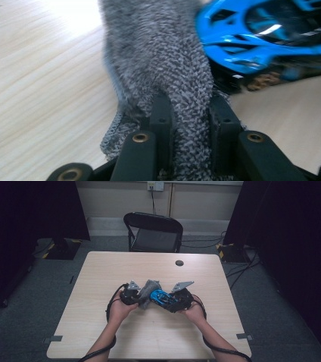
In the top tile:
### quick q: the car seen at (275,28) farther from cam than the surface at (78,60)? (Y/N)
N

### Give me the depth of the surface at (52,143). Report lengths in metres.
about 0.142 m

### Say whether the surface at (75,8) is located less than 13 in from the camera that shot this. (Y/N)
Y

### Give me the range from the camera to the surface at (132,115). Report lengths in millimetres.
about 102 mm

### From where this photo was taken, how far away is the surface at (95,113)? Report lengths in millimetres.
about 155 mm

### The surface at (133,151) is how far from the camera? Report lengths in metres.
about 0.063 m

